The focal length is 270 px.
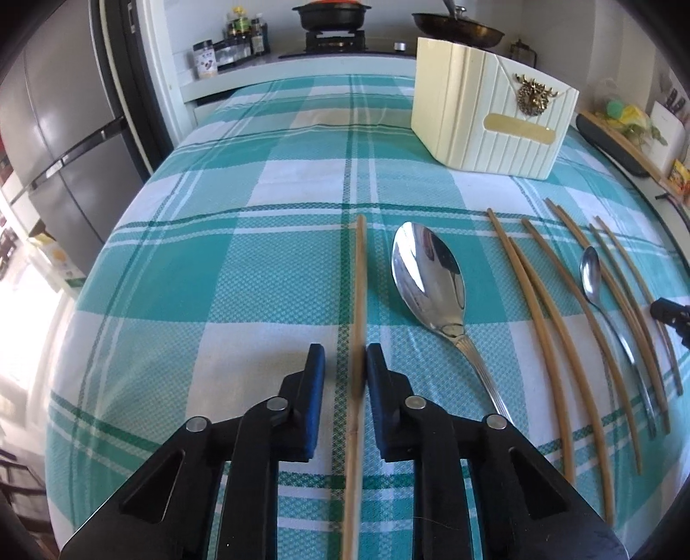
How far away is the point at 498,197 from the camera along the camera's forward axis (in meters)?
0.201

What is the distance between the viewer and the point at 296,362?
0.413ft

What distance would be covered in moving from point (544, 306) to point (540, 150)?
0.595 feet

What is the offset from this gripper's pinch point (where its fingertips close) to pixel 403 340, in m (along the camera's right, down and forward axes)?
(0.031, -0.006, 0.000)

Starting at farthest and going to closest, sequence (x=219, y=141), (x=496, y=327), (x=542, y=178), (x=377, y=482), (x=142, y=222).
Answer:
(x=219, y=141) > (x=542, y=178) > (x=142, y=222) > (x=496, y=327) > (x=377, y=482)

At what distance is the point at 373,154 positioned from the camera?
0.785 feet

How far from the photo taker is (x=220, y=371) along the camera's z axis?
0.402ft

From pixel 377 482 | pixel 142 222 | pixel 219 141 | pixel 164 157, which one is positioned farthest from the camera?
pixel 164 157

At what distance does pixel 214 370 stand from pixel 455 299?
0.131 meters

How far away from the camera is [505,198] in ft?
0.661

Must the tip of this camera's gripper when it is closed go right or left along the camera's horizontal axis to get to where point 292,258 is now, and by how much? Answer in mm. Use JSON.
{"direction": "left", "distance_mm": 31}

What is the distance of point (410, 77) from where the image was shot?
0.470 m

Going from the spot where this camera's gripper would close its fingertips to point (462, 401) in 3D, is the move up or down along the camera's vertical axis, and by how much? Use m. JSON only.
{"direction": "down", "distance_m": 0.021}

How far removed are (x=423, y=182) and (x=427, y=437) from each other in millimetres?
203

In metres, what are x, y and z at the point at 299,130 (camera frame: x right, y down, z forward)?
(-0.053, -0.189, 0.284)

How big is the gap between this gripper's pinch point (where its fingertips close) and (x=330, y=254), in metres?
0.065

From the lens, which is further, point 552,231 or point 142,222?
point 142,222

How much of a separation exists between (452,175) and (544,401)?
0.203 m

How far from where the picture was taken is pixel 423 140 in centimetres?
25.3

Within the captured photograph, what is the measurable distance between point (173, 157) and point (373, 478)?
1.312 feet

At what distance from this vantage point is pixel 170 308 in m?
0.145

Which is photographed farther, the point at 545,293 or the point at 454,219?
the point at 454,219

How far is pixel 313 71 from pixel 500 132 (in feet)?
1.634

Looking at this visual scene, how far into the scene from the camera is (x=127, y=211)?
214mm

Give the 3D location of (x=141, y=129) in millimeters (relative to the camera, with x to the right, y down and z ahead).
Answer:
(-516, -399, 448)

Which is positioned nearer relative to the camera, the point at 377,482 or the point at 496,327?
the point at 377,482

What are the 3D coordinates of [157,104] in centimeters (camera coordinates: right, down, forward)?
(-44.9, -43.8, 41.2)
